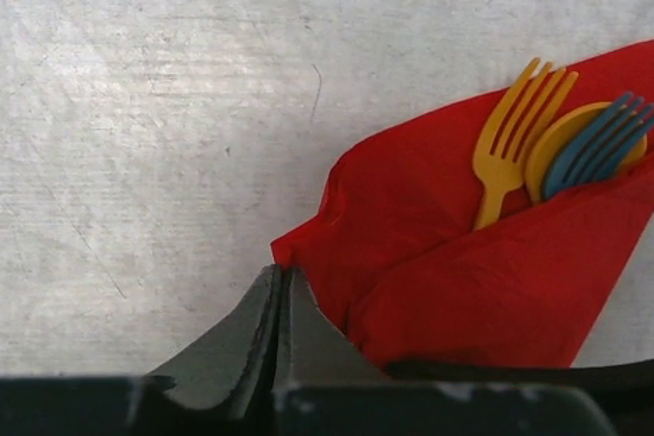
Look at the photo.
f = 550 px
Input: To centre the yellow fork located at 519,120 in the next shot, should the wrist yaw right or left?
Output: right
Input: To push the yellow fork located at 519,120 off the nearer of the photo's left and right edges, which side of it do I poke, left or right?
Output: left
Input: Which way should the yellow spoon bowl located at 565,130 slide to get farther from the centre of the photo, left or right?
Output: right
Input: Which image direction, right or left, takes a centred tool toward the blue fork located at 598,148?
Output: right
